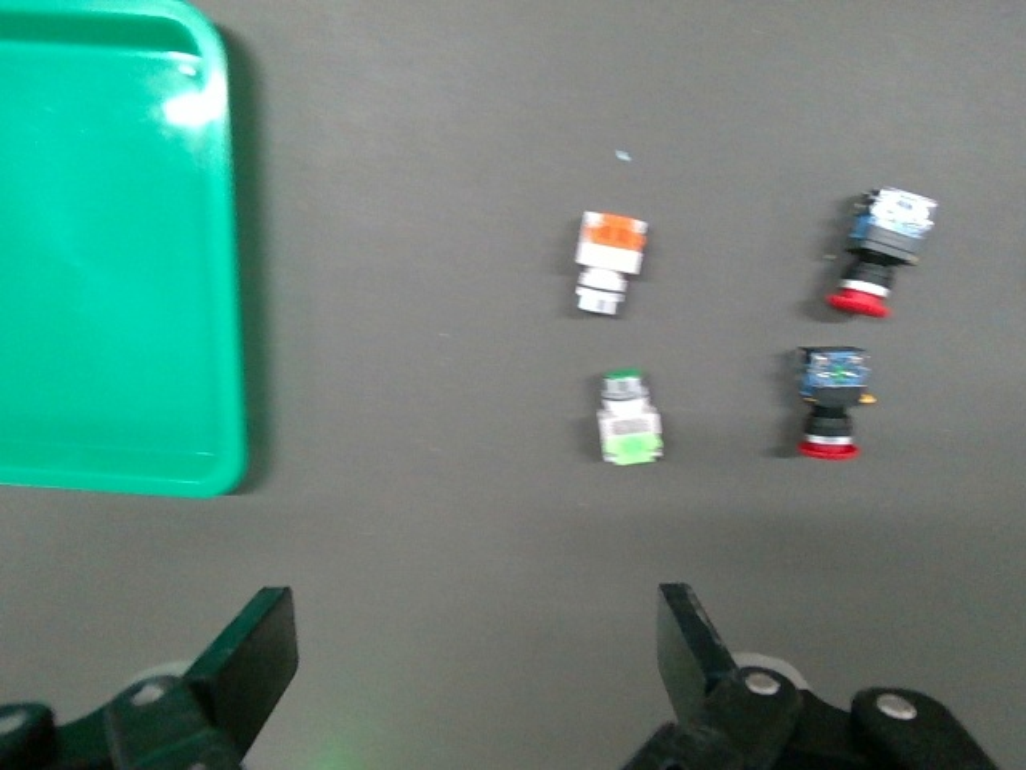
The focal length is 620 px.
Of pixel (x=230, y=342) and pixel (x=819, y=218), pixel (x=819, y=218) is lower.
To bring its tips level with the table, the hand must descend 294 millimetres.
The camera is 439 millimetres above the table.
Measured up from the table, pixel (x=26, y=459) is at 19 millimetres.
